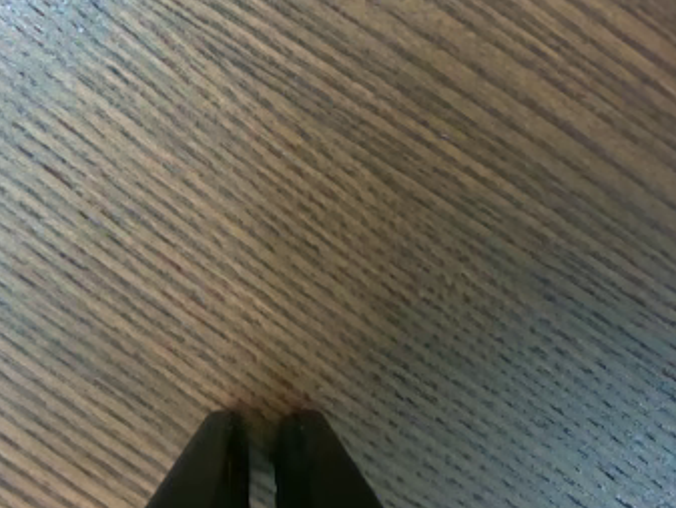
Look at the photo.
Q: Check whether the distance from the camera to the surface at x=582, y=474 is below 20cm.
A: yes
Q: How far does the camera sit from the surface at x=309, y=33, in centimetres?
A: 8.8cm
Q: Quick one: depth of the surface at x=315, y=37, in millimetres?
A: 88mm
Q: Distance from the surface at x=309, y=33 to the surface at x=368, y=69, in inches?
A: 0.4in
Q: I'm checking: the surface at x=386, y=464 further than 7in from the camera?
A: no
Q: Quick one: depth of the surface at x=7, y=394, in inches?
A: 3.7in
